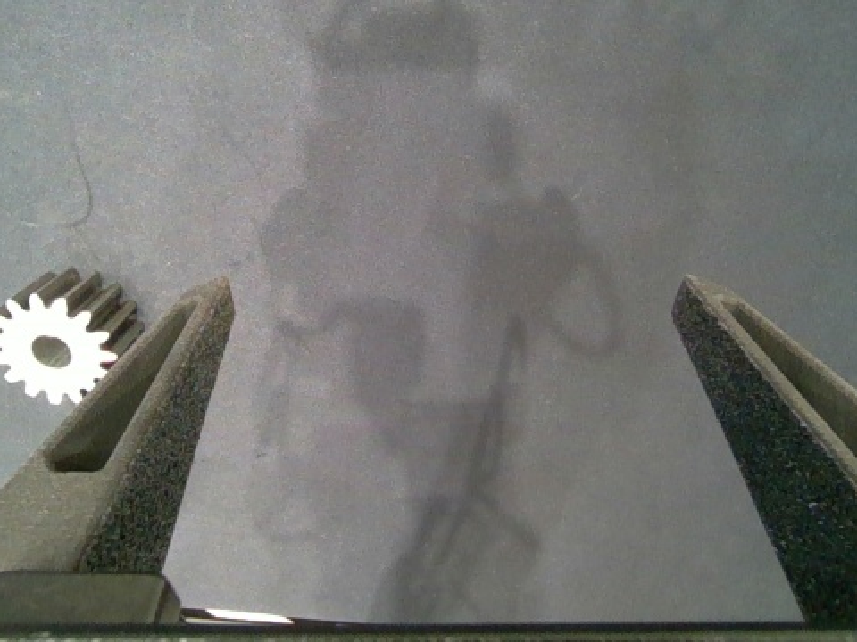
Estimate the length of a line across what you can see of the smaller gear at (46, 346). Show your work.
Actual size ≈ 5.3 cm
Endpoints: (11, 382), (106, 287)
Size in the image = √((106 - 11)² + (382 - 287)²) = 134 px
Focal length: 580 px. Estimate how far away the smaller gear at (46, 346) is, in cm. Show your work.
Distance = focal length × actual size / size in the image = 580 × 5.3 / 134 = 22.9 cm
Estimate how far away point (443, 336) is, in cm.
26.9
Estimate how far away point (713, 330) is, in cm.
11.0
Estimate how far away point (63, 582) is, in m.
0.061
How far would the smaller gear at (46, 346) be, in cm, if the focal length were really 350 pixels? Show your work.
Distance = focal length × actual size / size in the image = 350 × 5.3 / 134 = 13.8 cm
